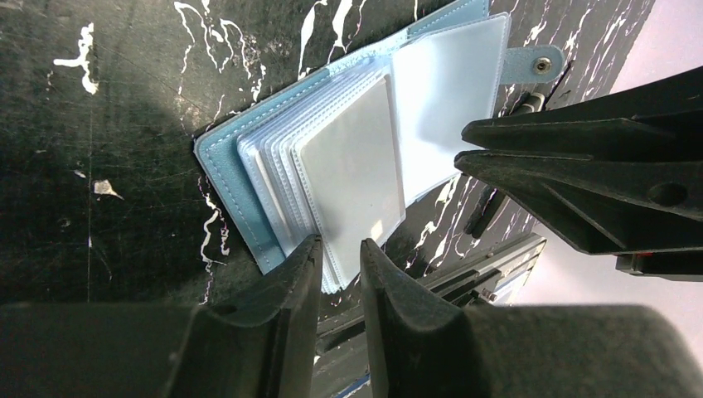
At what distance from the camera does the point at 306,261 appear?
11.3 centimeters
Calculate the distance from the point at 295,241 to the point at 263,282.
5.0 centimeters
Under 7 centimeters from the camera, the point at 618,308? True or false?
True
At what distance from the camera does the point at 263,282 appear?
9.6 centimeters
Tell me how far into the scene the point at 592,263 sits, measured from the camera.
55.8 centimeters
